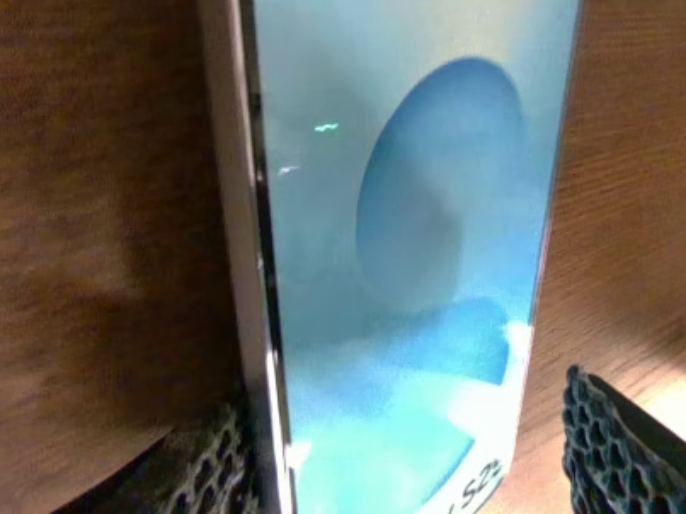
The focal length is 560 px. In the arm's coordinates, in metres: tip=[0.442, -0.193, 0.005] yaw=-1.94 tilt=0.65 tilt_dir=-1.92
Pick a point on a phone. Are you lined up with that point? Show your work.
Phone: pixel (392, 9)
Going straight down, the gripper lands at: (387, 375)
Offset right in the picture ≈ 0.002 m
Offset up in the picture ≈ 0.064 m
Picture right, in the arm's axes = (cos(yaw), sin(yaw)) = (cos(-1.94), sin(-1.94)) = (-0.361, -0.933)
Picture up, in the arm's axes = (-sin(yaw), cos(yaw)) = (0.933, -0.361)
Move = offset right * picture right + offset up * picture up = 0.002 * (-0.361, -0.933) + 0.064 * (0.933, -0.361) = (0.059, -0.025) m
Goal = tip + move = (0.442, -0.193) + (0.059, -0.025) = (0.501, -0.218) m
Distance to move = sqrt(0.059^2 + (-0.025)^2) = 0.064 m
Lined up (within 0.02 m)? 0.064 >= 0.02, so no
